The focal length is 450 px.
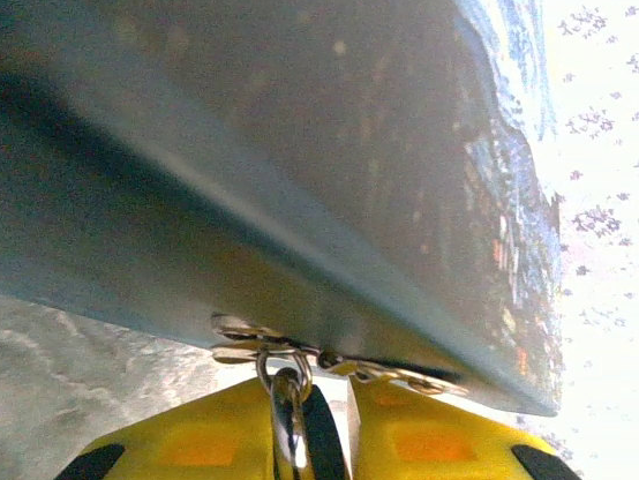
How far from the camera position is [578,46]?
0.53 metres

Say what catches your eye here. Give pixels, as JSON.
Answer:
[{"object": "small metal ring", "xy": [287, 411]}]

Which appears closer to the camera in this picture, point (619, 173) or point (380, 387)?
point (380, 387)

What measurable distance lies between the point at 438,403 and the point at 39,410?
71 millimetres

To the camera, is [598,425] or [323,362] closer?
[323,362]

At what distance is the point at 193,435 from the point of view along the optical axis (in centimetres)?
6.7

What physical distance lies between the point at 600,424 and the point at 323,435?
63.1 cm

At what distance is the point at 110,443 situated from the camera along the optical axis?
0.208 ft

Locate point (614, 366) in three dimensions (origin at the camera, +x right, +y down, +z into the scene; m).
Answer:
(0.354, 0.152, 0.548)

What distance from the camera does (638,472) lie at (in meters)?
0.55

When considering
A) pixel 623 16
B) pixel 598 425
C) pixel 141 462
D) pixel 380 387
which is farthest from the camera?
pixel 598 425

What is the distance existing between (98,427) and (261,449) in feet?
0.16

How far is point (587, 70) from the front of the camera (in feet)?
1.72

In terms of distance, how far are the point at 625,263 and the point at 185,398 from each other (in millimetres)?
573

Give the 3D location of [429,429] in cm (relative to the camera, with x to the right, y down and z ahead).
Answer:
(1.7, 2.9, 7.0)

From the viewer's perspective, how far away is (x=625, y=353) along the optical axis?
541 millimetres

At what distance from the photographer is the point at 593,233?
1.782 ft

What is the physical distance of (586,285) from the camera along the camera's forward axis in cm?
55.3
